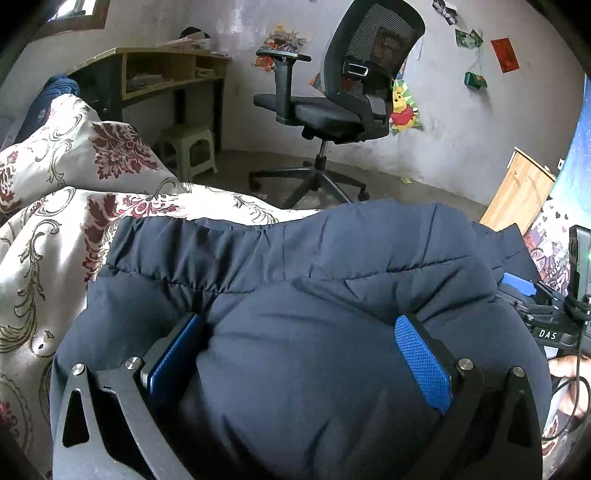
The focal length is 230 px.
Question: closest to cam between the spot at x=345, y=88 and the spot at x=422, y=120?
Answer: spot at x=345, y=88

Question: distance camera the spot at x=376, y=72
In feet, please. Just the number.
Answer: 1.9

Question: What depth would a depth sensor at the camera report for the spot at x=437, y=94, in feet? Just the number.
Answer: 3.7

